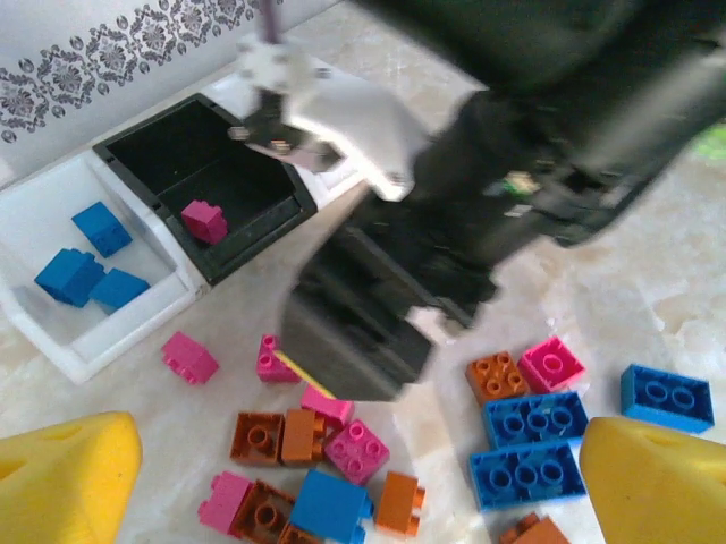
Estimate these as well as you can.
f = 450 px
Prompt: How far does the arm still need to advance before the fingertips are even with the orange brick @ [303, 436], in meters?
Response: It's 0.144 meters.

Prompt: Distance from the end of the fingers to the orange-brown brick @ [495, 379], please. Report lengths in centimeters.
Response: It's 24.3 centimeters.

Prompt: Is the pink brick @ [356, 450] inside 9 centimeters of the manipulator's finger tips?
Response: no

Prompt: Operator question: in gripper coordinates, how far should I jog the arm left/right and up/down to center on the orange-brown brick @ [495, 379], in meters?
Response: Go 0.096 meters right and 0.131 meters down.

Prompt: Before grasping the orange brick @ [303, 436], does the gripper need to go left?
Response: yes

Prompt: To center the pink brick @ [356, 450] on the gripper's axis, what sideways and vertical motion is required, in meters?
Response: The gripper should go 0.001 meters left and 0.158 meters down.

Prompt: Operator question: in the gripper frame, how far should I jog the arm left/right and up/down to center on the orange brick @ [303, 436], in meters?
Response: It's 0.036 meters left and 0.148 meters down.

